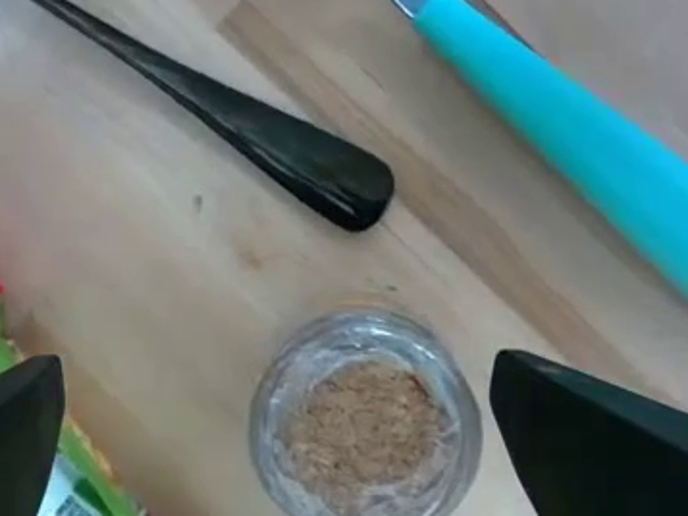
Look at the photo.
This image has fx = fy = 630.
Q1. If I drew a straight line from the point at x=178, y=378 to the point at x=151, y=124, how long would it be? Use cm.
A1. 7 cm.

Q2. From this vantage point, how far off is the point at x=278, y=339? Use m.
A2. 0.16 m.

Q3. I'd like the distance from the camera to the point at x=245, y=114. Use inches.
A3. 6 in.

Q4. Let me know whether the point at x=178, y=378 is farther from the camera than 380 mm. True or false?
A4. False.

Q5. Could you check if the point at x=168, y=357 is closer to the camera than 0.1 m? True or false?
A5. False.

